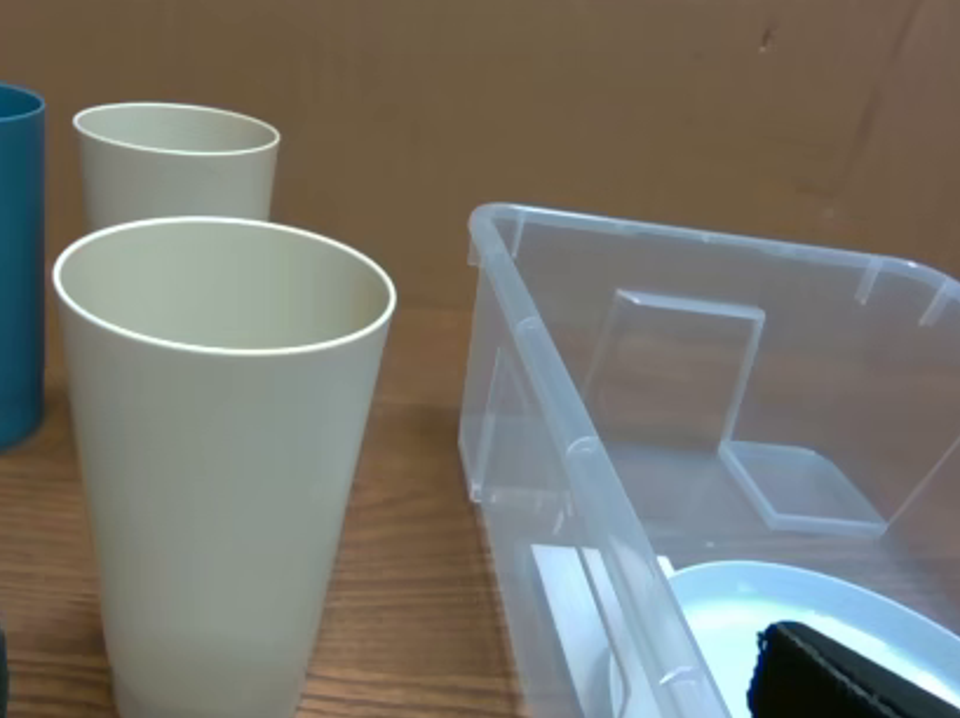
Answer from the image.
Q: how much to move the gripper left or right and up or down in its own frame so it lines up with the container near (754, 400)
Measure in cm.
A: right by 22.9cm / down by 14.8cm
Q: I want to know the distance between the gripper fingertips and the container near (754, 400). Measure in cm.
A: 44.2cm
